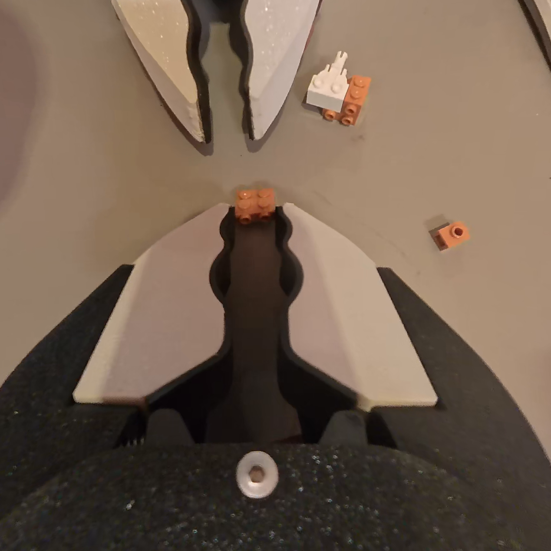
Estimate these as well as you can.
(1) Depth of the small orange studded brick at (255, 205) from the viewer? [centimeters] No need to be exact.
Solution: I'd estimate 14 cm.
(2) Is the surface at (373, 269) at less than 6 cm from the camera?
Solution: no
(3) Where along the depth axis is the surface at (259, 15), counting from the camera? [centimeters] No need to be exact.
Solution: Maybe 11 cm.
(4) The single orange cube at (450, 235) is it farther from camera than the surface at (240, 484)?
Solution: yes
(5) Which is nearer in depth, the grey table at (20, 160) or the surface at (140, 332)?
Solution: The closer one is the surface at (140, 332).
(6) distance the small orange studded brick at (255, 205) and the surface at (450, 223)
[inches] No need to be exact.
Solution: That's roughly 3 in.
